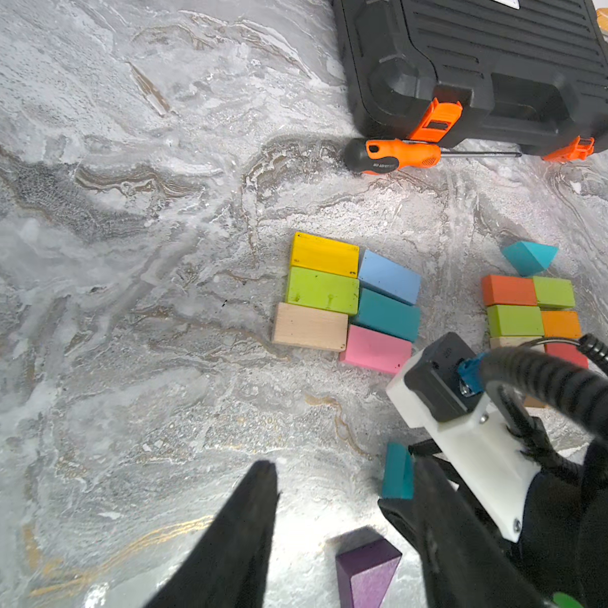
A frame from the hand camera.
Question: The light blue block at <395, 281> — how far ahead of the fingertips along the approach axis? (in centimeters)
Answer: 21.8

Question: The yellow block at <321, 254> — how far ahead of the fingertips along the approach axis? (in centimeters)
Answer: 20.9

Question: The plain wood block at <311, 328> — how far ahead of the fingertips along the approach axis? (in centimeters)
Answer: 16.8

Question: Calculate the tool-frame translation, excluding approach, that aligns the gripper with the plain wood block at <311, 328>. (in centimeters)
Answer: left 2.8 and down 6.2

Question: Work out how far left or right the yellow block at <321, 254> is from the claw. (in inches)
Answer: left 0.8

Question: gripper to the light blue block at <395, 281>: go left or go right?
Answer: right

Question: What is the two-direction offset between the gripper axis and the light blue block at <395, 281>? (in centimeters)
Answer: right 4.5 and down 4.8

